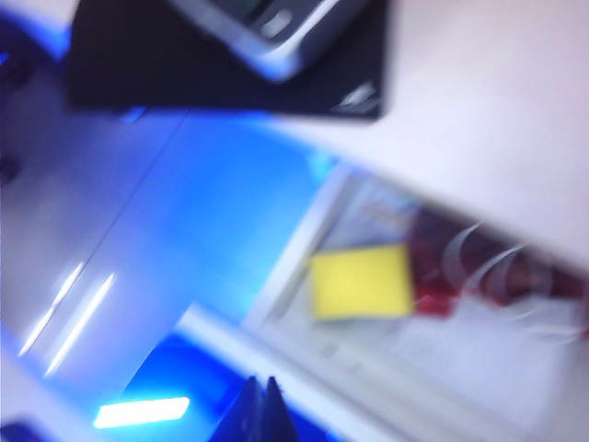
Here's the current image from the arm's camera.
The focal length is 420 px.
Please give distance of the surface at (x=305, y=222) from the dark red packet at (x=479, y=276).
0.187 m
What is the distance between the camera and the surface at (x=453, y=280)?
0.442 m
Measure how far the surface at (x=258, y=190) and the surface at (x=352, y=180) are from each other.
0.712 m
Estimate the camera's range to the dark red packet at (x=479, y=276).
0.429 m
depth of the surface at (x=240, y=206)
1.151 m
